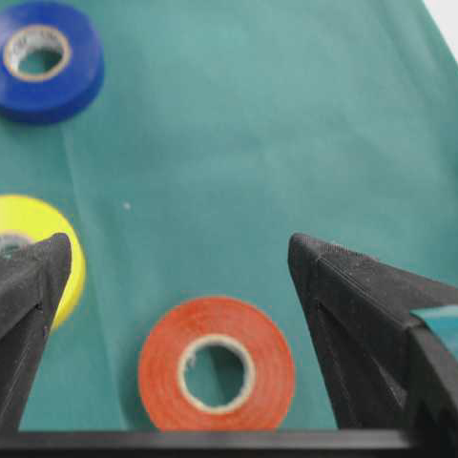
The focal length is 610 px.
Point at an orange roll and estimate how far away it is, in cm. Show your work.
Position in the image: (160, 363)
Edge pixels: (138, 363), (293, 363)
Apparent span = 293 - 138 = 155 px
Physical span ≈ 7.5 cm
Depth = focal length · physical span / apparent span = 610 · 7.5 / 155 = 29.5 cm
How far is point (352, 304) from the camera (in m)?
0.120
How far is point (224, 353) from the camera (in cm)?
31.2
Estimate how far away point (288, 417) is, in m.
0.303
